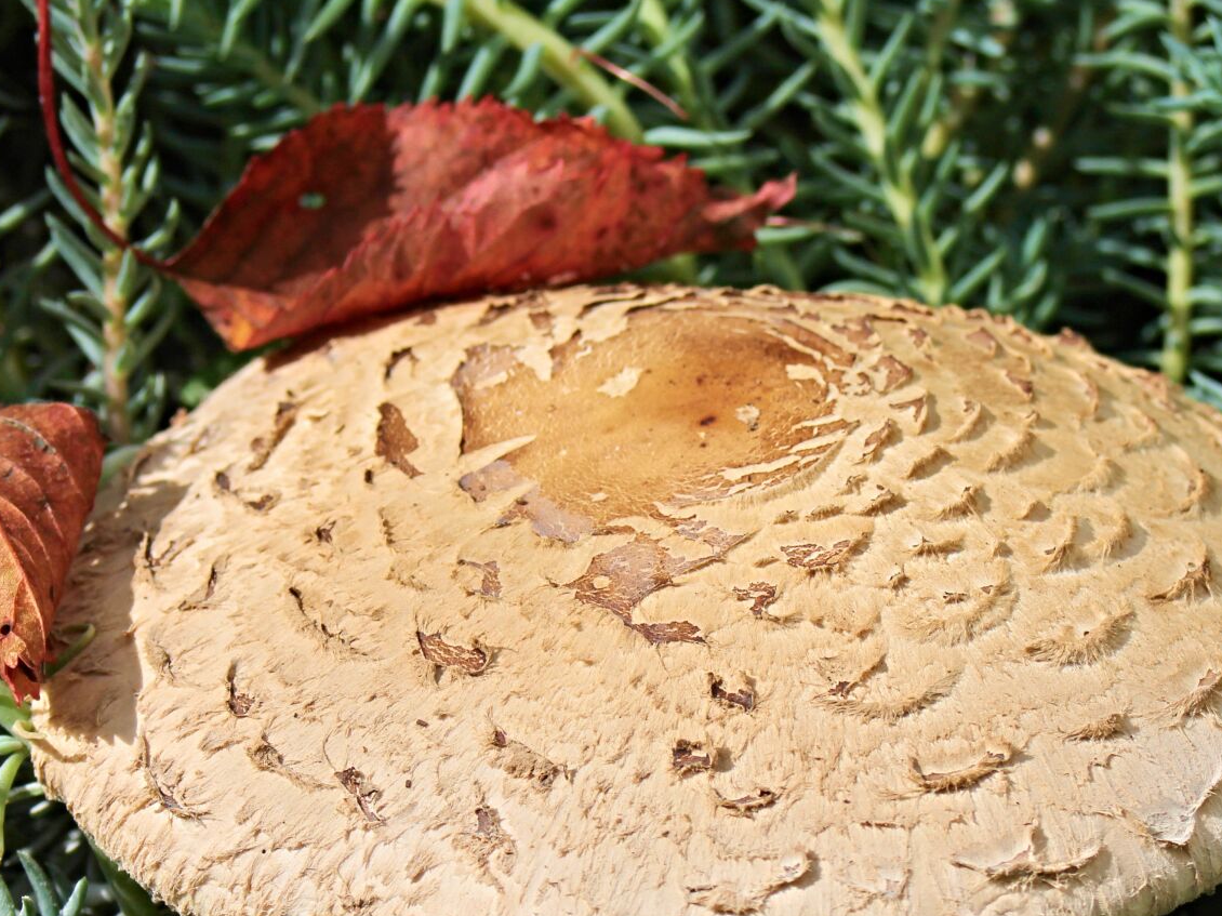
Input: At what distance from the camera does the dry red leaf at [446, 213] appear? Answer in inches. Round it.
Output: 11 in.
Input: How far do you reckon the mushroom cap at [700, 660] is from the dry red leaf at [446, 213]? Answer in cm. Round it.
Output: 8 cm.
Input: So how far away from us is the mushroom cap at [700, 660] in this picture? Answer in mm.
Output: 225 mm.
